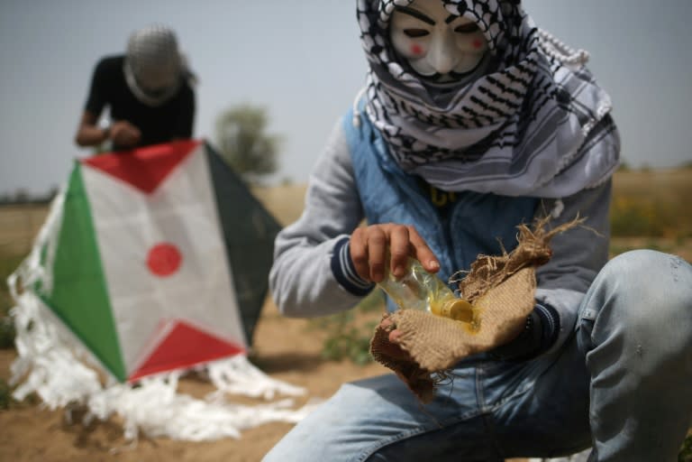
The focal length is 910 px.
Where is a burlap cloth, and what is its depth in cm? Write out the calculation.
Position in the image: (489, 306)
Edges: (397, 373), (581, 221)
Size in pixels = sqrt((581 - 397)**2 + (373 - 221)**2) = 239 px
Real size ~ 31.0 cm
Distance from the camera = focal length * real size / size in pixels = 910 * 31.0 / 239 = 118.0 cm
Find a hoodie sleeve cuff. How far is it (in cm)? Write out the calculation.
Position in the image: (532, 336)
Edges: (501, 360), (557, 314)
Size in pixels = sqrt((557 - 501)**2 + (360 - 314)**2) = 72 px
Real size ~ 10.0 cm
Distance from the camera = focal length * real size / size in pixels = 910 * 10.0 / 72 = 126.4 cm
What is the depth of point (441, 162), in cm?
142.9
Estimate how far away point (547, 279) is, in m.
1.386
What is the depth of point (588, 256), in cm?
138.2
